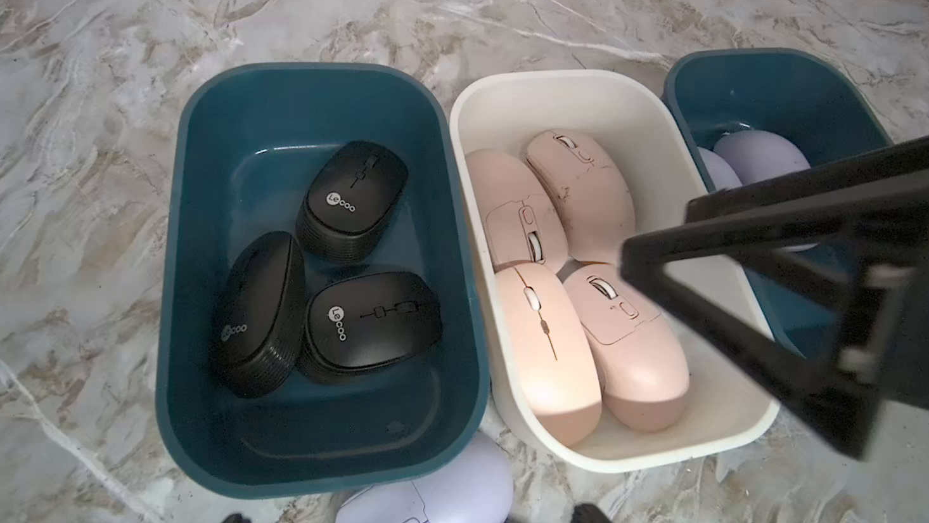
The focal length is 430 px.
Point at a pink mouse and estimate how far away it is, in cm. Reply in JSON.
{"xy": [632, 340], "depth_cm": 26.8}
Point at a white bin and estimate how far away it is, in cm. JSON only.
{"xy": [514, 105], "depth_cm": 31.6}
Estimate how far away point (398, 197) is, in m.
0.307
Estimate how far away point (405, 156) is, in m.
0.326
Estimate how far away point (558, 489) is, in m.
0.270
